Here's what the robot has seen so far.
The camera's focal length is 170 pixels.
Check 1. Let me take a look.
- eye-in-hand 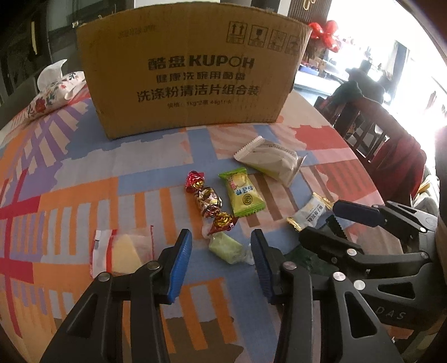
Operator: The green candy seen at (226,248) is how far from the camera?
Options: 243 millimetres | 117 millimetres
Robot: 117 millimetres
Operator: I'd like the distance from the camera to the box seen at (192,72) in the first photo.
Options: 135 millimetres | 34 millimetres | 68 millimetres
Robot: 135 millimetres
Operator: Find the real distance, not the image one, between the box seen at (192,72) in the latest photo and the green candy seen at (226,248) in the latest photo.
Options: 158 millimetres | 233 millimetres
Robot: 158 millimetres
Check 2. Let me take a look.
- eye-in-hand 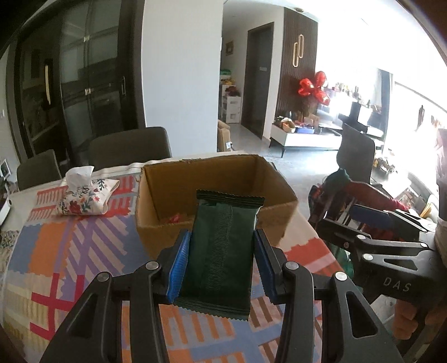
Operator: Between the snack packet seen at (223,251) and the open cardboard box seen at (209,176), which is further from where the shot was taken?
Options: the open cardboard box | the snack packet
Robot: the open cardboard box
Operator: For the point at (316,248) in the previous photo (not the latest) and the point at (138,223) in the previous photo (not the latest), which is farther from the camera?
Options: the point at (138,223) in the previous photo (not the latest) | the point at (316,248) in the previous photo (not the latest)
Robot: the point at (138,223) in the previous photo (not the latest)
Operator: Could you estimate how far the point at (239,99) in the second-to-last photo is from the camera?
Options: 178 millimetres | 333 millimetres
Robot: 178 millimetres
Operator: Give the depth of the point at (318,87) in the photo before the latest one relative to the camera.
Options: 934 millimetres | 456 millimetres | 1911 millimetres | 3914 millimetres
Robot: 1911 millimetres
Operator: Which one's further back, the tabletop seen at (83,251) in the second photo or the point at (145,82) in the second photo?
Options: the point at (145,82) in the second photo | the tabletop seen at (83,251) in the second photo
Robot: the point at (145,82) in the second photo
